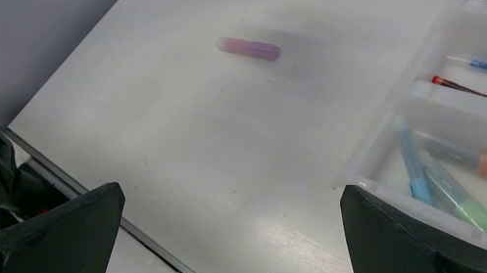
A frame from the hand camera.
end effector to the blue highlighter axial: 5 inches
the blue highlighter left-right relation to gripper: right
